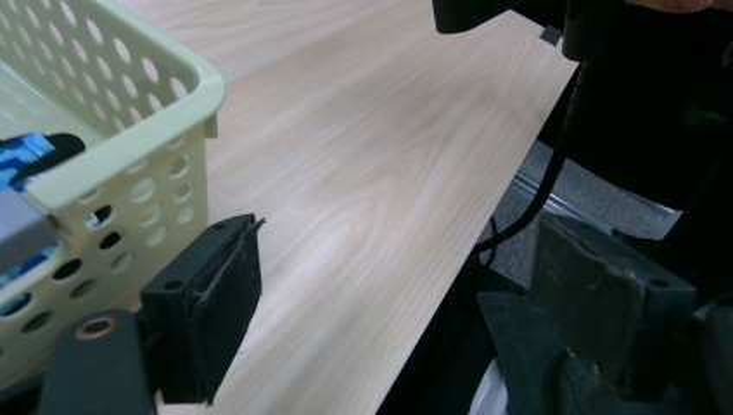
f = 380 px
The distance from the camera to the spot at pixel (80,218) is 0.108 m.
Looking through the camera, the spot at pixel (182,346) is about 0.064 m away.
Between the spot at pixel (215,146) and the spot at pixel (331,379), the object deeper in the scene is the spot at pixel (215,146).
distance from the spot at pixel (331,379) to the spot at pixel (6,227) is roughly 0.119 m
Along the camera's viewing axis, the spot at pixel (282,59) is 0.279 m out.
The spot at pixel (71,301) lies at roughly 0.130 m from the camera.
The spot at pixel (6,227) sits 0.080 m from the camera.
